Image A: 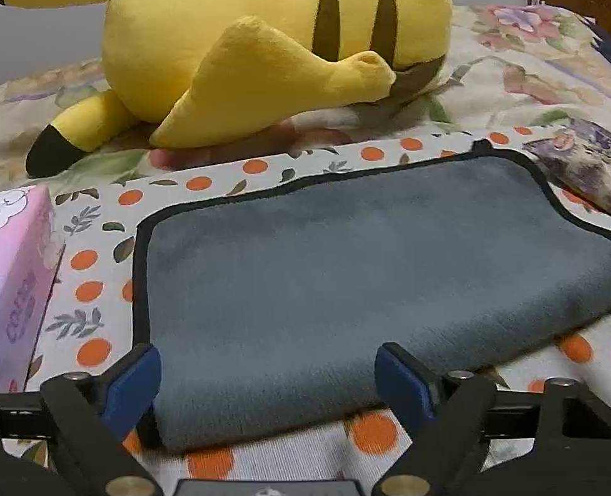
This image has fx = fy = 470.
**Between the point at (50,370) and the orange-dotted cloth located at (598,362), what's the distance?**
Estimated: 31 cm.

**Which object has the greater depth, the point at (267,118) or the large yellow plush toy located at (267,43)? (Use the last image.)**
The point at (267,118).

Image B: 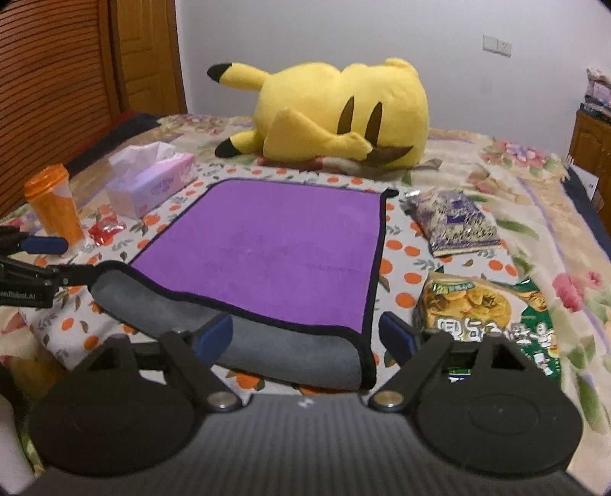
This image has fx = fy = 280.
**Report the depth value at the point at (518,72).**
About 97 cm.

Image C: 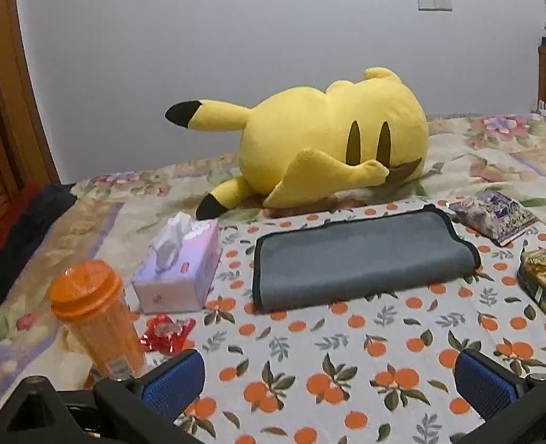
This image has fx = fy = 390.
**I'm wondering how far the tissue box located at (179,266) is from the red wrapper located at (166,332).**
Roughly 9 cm in a straight line.

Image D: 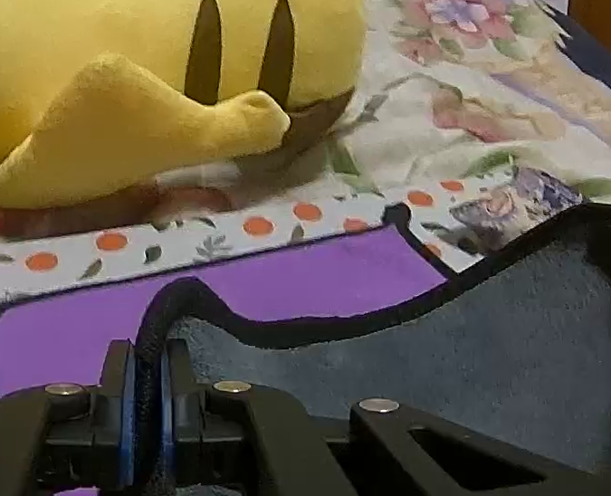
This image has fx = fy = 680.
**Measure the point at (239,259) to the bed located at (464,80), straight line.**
The distance is about 49 cm.

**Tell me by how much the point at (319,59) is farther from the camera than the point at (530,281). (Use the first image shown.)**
Depth difference is 14 cm.

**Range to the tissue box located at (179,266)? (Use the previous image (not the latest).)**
About 50 cm from the camera.

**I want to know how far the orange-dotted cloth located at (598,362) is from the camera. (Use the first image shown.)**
Roughly 22 cm.

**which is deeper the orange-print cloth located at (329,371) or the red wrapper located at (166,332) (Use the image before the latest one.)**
It's the red wrapper.

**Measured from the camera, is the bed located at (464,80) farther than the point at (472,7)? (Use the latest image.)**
no

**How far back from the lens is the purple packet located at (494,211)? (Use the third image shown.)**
Approximately 55 cm.

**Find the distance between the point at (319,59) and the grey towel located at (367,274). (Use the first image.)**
Looks like 21 cm.

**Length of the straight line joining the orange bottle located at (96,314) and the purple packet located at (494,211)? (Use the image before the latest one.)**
roughly 57 cm

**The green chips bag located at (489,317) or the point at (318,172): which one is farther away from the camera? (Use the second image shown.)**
The more distant is the point at (318,172).

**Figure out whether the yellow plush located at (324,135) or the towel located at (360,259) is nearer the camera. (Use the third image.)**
Looks like the towel.

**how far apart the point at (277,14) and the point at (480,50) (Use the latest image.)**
roughly 49 cm

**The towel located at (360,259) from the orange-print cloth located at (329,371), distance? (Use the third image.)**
It comes to 19 cm.

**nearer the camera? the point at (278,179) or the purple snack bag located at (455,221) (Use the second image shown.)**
The purple snack bag located at (455,221) is nearer the lens.

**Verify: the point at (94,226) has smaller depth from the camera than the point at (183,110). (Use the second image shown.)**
yes

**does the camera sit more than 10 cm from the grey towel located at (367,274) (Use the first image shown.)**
yes

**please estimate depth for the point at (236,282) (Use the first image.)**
The camera is 26 cm from the point at (236,282).

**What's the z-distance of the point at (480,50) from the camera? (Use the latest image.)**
That's 90 cm.

